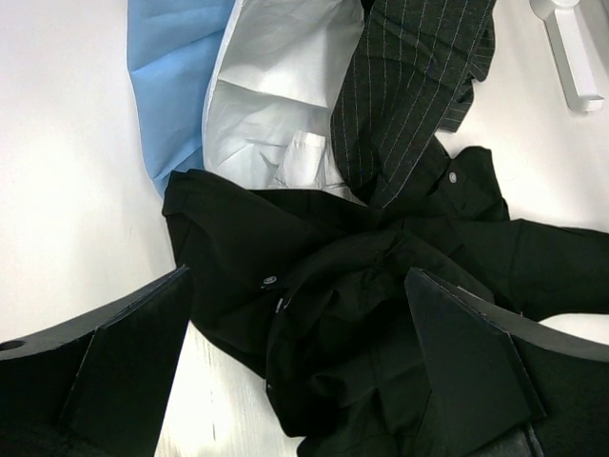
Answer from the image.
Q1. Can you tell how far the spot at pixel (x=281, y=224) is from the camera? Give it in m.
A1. The depth is 0.319 m.

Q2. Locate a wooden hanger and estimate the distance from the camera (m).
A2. This image doesn't seem to have a wooden hanger in it.

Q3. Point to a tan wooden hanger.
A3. I don't see the tan wooden hanger anywhere in the frame.

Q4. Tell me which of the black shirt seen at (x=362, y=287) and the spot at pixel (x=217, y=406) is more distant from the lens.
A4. The more distant is the spot at pixel (x=217, y=406).

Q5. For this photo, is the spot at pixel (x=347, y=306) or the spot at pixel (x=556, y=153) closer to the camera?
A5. Looks like the spot at pixel (x=347, y=306).

